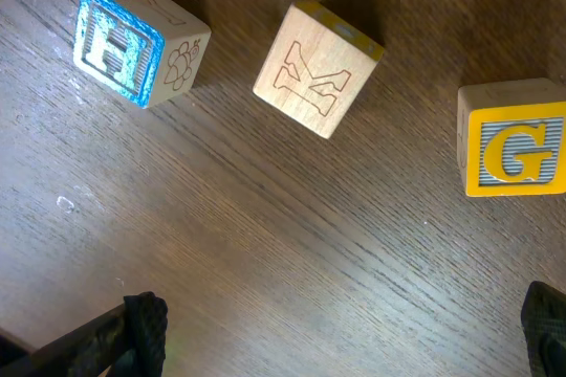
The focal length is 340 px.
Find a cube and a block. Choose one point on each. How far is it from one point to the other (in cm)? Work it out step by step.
Cube: pixel (520, 115), depth ≈ 10.0 cm
Block: pixel (323, 59), depth ≈ 10.4 cm
Offset in the image plane ≈ 6.1 cm
Depth offset = 10.4 - 10.0 = 0.4 cm
Distance = √(offset in the image plane² + depth offset²) = √(6.1² + 0.4²) = 6.1 cm
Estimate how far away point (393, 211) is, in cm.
15.8
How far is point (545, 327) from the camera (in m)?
0.08
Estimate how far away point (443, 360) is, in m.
0.20
